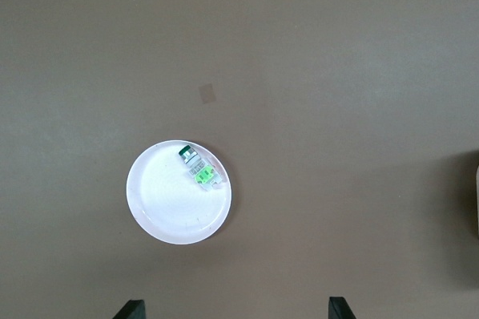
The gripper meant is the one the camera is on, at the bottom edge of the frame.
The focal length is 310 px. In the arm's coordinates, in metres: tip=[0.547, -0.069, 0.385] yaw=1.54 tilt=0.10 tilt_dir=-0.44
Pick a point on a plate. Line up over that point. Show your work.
Plate: at (179, 212)
Going straight down, the gripper lands at: (261, 184)
Offset right in the picture ≈ -0.151 m
Offset up in the picture ≈ -0.050 m
Picture right, in the arm's axes = (cos(yaw), sin(yaw)) = (cos(1.54), sin(1.54)) = (0.031, 1.000)
Picture up, in the arm's axes = (-sin(yaw), cos(yaw)) = (-1.000, 0.031)
Move = offset right × picture right + offset up × picture up = -0.151 × (0.031, 1.000) + (-0.050) × (-1.000, 0.031) = (0.045, -0.153) m
Target = tip + move = (0.547, -0.069) + (0.045, -0.153) = (0.592, -0.222) m
Length of the move = √(0.045² + (-0.153)²) = 0.159 m
Lined up to begin with (within 0.02 m)? 0.159 ≥ 0.02, so no
